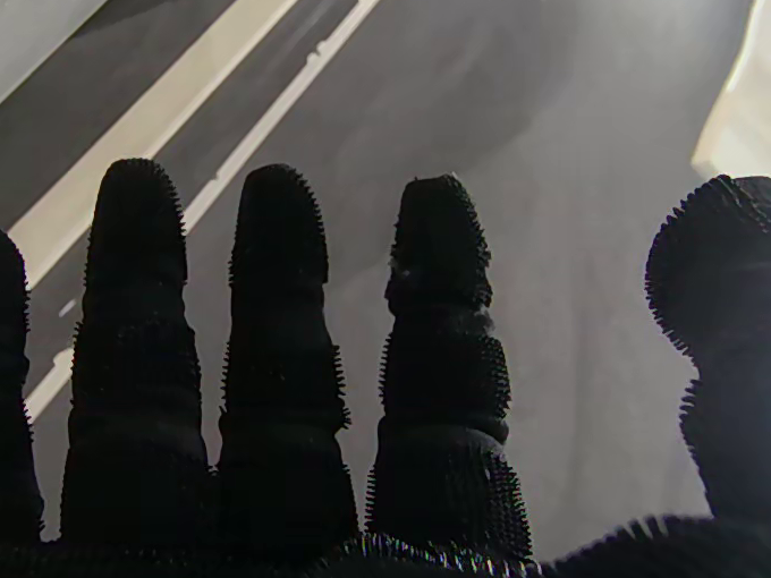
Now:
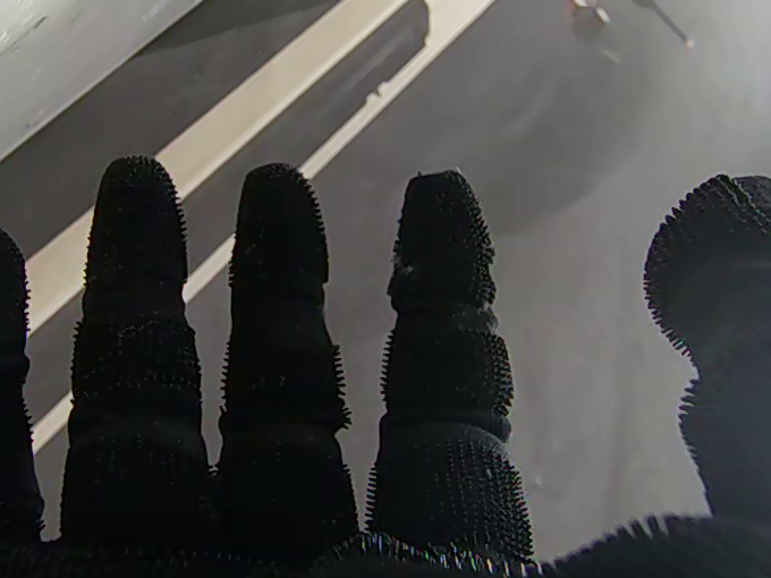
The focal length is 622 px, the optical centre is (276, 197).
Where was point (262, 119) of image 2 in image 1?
[206, 88]
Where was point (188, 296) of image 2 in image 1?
hidden
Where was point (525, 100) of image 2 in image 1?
[460, 45]
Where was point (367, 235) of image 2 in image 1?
[323, 190]
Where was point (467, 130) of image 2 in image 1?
[408, 80]
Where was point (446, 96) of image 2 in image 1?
[384, 49]
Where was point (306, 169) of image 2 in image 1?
[256, 133]
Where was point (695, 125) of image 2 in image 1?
[623, 53]
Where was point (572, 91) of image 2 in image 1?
[504, 32]
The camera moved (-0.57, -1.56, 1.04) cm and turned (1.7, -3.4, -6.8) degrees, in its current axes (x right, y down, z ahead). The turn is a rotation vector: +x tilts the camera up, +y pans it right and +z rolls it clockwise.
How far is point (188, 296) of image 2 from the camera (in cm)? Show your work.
In image 1: hidden, so can't triangulate
Depth by eye ~ 46.8 cm
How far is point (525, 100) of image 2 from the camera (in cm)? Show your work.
In image 1: (460, 45)
Lens distortion: small
With the camera's turn undone = (460, 45) rotated by (-1.7, 3.4, 6.8) degrees = (516, 87)
Disparity in y = 87 - 100 = -13 px
Pixels from centre = 87 - 197 = -110 px
Depth = (focal length * move down - pixels from centre * move ahead) / disparity = (622 * (-1.56) - (-110) * 1.04) / (-13) = (-970.32 - (-114.4)) / (-13) = -855.92 / (-13) = 65.8 cm
